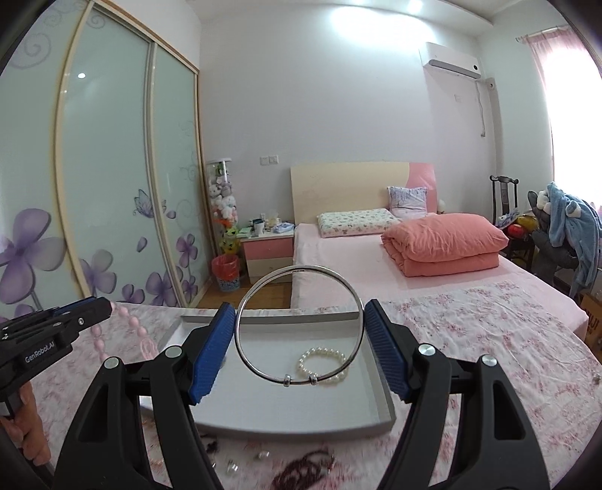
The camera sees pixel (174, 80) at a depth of one hundred forty-one centimetres.
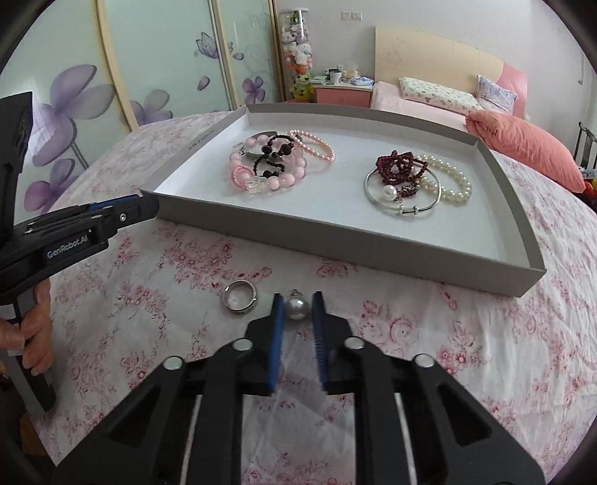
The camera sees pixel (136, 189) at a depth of twenty-four centimetres.
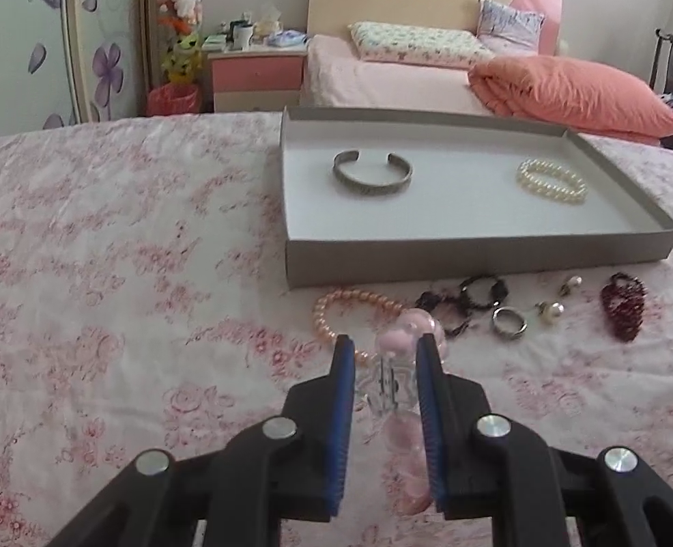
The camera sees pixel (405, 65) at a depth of one hundred sixty-five centimetres.
